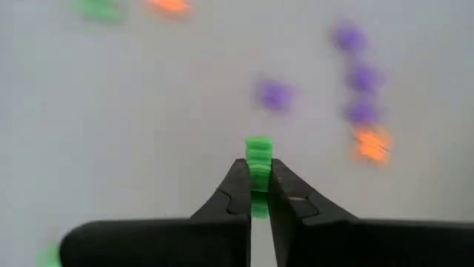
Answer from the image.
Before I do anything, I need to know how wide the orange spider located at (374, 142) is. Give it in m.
0.025 meters
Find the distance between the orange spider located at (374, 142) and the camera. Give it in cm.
17.7 centimeters
